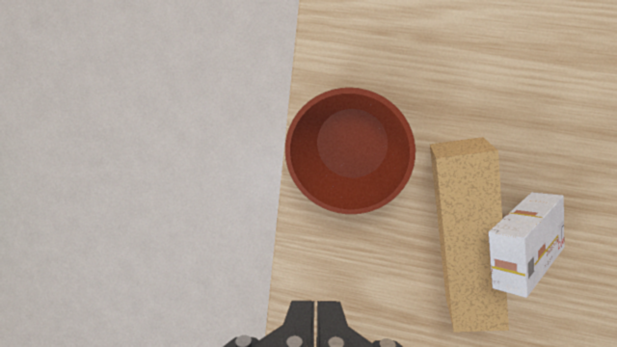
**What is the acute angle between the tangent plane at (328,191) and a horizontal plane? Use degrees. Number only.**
65

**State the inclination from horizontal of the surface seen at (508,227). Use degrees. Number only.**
90

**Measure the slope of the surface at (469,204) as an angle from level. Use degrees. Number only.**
0

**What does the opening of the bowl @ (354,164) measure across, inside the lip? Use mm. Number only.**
86

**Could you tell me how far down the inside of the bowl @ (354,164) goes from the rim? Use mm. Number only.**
32

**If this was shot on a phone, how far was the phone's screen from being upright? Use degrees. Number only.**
70

